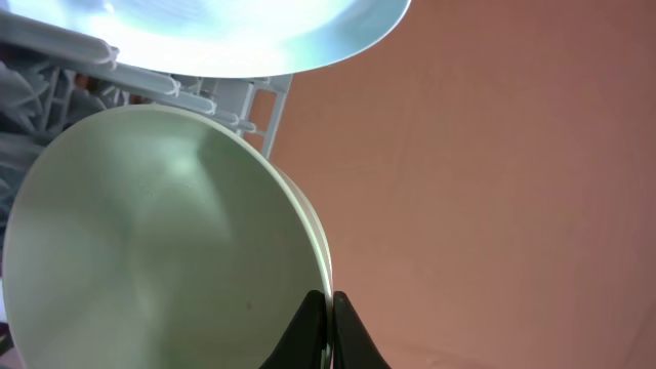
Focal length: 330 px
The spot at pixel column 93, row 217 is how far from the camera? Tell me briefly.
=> It's roughly 13.3 cm from the lens.
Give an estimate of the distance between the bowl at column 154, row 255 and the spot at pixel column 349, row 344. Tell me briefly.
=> I get 11.7 cm.
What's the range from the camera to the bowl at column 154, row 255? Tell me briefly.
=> Depth: 14.7 cm.
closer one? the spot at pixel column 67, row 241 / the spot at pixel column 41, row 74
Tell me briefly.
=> Going with the spot at pixel column 67, row 241.
